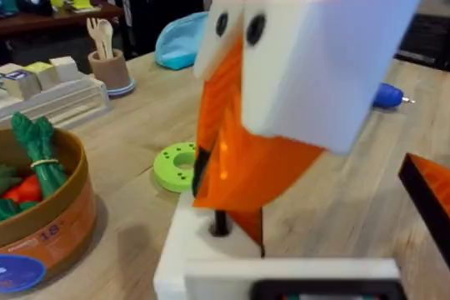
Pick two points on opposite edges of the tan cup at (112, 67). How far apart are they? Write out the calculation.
Physical span ≈ 5.7 cm
Endpoints: (94, 73), (126, 64)
Span in the image = √((126 − 94)² + (73 − 64)²) = 33 px
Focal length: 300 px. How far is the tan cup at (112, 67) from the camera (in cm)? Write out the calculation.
Distance from the camera = focal length × physical span ÷ span in the image = 300 × 5.7 ÷ 33 = 51.8 cm
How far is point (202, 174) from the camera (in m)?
0.145
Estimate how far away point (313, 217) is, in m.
0.374
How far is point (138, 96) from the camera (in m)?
0.575
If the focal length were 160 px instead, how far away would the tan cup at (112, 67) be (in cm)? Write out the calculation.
Distance from the camera = focal length × physical span ÷ span in the image = 160 × 5.7 ÷ 33 = 27.6 cm
